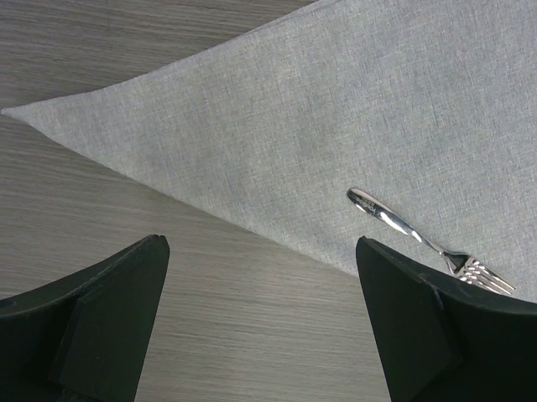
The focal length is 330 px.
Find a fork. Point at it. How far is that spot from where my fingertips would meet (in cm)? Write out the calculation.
Where the fingertips would meet: at (261, 243), depth ≈ 14.9 cm
Fork: at (465, 267), depth ≈ 28.8 cm
Ahead = object depth − fingertip depth = 28.8 − 14.9 = 13.9 cm
Right of the fingertips ≈ 17.6 cm
Down from the fingertips ≈ 3.9 cm
Distance = √(ahead² + right² + down²) = √(13.9² + 17.6² + 3.9²) = 22.8 cm
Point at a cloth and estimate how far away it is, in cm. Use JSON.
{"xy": [401, 100], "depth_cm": 27.3}
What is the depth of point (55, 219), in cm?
29.6
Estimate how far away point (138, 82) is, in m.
0.27
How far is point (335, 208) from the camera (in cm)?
28.8
